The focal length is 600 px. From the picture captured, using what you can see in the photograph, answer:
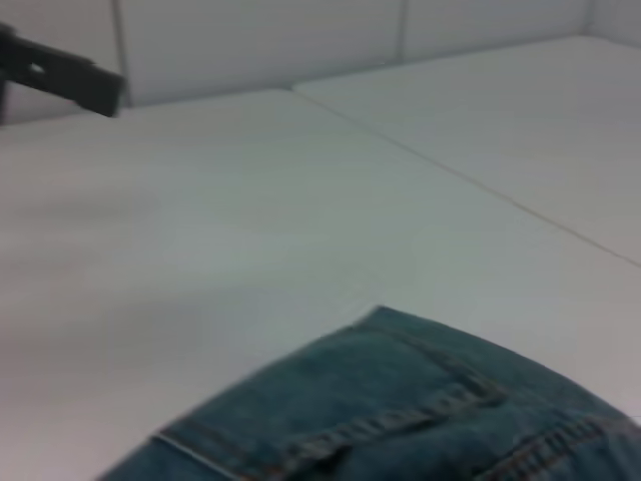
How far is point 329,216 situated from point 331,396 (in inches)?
7.99

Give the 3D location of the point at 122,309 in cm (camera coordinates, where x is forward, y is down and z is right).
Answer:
(37.2, 4.1, -12.5)

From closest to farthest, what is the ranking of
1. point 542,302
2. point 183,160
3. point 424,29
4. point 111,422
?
point 111,422, point 542,302, point 183,160, point 424,29

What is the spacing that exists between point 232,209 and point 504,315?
23.0 cm

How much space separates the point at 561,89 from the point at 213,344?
0.640m

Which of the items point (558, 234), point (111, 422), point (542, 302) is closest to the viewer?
point (111, 422)

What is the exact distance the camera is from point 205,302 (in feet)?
1.243

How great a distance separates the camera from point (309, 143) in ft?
2.035

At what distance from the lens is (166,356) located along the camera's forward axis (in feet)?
1.099

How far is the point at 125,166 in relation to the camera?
22.14 inches

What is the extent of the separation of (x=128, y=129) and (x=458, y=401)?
1.598 ft

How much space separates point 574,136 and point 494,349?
0.392 m

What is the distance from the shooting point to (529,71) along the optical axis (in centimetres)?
87.4

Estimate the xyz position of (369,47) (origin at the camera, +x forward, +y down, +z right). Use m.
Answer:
(0.853, -0.272, 0.059)

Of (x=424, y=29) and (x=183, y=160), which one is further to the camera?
(x=424, y=29)

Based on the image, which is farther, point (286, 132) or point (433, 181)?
point (286, 132)

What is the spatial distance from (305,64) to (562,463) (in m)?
0.654

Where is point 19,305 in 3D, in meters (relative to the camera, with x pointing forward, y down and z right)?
(0.374, 0.039, -0.187)

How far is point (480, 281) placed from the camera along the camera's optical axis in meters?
0.405

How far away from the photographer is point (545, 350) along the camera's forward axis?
344 millimetres

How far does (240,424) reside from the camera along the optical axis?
289 mm

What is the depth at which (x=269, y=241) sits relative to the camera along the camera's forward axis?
44.6 centimetres
